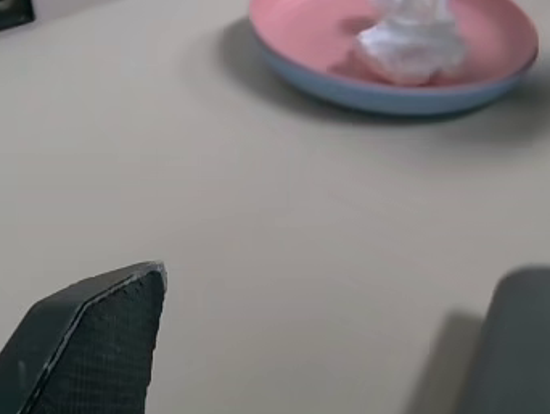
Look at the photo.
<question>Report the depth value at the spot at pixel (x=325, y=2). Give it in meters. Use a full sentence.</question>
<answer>In this image, the depth of the spot at pixel (x=325, y=2) is roughly 0.486 meters.</answer>
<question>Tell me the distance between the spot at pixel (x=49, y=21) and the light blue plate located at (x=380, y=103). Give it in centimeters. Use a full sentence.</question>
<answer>The 3D distance between the spot at pixel (x=49, y=21) and the light blue plate located at (x=380, y=103) comes to 27.9 centimeters.</answer>
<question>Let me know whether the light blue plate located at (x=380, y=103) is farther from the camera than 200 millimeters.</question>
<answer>Yep</answer>
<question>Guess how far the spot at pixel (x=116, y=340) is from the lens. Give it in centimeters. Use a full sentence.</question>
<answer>The camera is separated from the spot at pixel (x=116, y=340) by 8.3 centimeters.</answer>
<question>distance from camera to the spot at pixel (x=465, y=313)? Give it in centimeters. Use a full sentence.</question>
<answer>The camera sees the spot at pixel (x=465, y=313) at a depth of 24.8 centimeters.</answer>
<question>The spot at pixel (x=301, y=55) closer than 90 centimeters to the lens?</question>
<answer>Yep</answer>
